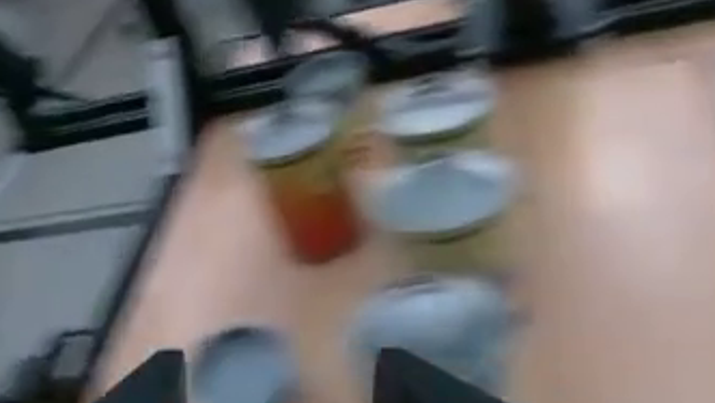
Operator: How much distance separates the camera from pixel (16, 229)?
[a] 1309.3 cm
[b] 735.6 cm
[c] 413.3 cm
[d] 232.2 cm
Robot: d
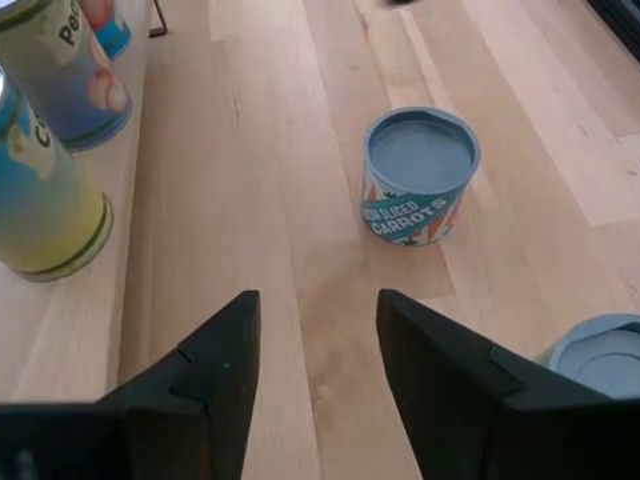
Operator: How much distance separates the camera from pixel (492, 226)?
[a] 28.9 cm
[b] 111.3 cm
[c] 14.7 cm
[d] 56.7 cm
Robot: a
